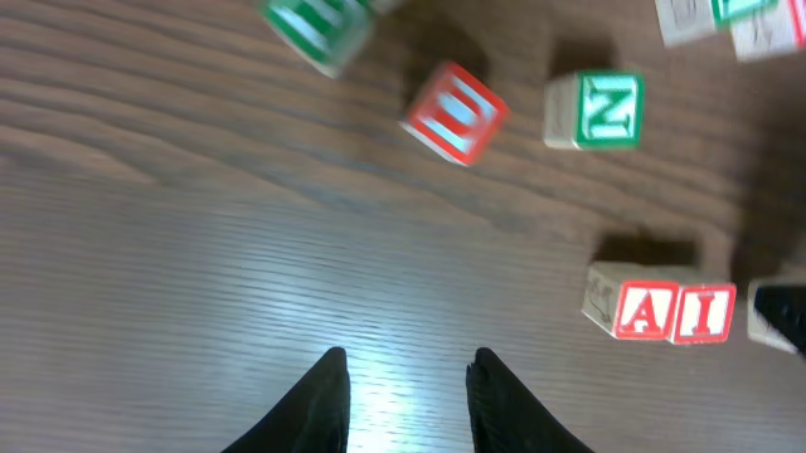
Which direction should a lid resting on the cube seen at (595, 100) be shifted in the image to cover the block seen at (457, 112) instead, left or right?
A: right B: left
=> B
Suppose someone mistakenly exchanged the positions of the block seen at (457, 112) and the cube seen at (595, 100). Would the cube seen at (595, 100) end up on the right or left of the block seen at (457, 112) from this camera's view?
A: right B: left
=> B
